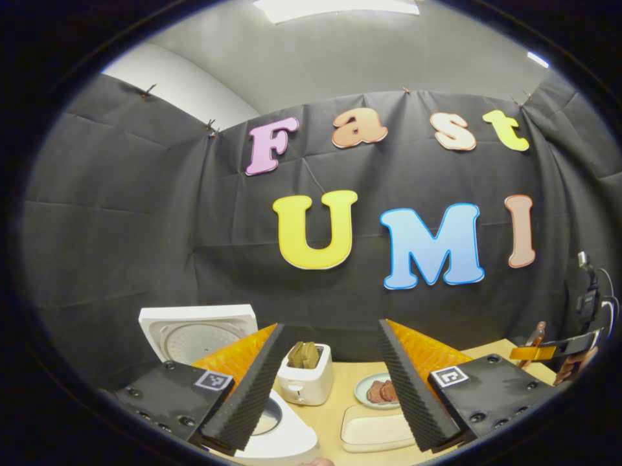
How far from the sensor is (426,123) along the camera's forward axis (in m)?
0.676

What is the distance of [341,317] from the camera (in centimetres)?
72.6

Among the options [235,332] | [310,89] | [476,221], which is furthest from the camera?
[310,89]

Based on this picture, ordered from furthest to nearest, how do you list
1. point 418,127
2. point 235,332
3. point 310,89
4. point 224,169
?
point 310,89 > point 224,169 > point 418,127 > point 235,332

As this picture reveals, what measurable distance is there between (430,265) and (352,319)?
1.205 ft

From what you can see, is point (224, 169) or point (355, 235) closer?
point (355, 235)

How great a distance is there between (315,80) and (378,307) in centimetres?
252.6

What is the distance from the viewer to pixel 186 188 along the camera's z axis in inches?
37.53

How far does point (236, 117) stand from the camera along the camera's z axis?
6.322ft

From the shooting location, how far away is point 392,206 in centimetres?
70.9

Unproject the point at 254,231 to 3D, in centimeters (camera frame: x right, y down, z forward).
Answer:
(-24.8, -0.8, 89.0)

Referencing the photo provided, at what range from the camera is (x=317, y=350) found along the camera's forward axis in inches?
23.09

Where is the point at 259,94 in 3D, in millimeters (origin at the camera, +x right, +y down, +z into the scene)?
(-692, -1972, 1985)

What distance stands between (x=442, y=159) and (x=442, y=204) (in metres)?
0.215

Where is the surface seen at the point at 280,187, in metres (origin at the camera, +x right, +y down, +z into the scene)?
(-0.136, -0.230, 0.894)

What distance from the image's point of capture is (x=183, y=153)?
933 mm

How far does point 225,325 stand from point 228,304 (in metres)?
0.603

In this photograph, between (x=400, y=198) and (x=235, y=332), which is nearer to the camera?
(x=235, y=332)

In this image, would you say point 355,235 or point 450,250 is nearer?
point 450,250

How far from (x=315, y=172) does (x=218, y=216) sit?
21.40 inches

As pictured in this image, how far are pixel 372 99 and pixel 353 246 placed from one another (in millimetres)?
842

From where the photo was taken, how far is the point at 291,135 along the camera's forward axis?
93.0 centimetres

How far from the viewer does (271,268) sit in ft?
2.736
